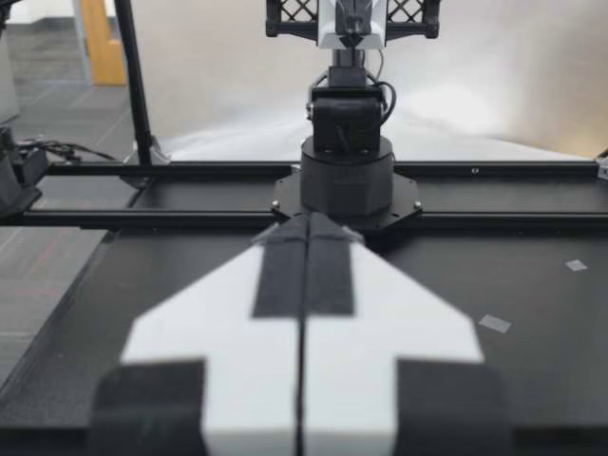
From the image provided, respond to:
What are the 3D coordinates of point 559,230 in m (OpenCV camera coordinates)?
(0.328, -0.008, 0.769)

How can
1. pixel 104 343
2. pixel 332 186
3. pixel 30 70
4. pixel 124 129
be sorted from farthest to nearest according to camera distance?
pixel 30 70, pixel 124 129, pixel 332 186, pixel 104 343

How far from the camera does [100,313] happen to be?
0.650 m

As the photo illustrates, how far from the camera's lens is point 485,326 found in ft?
1.982

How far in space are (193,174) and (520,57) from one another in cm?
55.1

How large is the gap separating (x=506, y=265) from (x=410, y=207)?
136mm

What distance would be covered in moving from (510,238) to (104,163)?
0.643 meters

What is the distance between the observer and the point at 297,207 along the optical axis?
0.778m

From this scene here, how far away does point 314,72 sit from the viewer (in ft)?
3.232

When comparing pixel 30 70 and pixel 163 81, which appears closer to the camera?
pixel 163 81

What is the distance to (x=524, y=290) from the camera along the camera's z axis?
2.156 feet

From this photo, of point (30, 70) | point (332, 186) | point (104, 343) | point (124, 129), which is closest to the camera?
point (104, 343)

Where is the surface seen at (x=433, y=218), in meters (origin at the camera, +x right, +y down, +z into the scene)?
(0.167, -0.023, 0.764)

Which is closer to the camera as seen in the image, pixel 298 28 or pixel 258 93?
pixel 298 28

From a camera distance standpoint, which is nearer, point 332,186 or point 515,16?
point 332,186

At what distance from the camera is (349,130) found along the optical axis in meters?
0.718

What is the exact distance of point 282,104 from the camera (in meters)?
1.009

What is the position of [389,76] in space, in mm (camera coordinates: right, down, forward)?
(148, -270, 1022)

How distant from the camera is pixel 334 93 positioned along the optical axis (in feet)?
2.312

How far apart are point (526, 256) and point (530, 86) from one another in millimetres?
379

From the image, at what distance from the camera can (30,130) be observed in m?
3.414

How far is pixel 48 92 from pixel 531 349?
413.4cm

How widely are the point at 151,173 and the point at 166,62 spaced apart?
178 mm
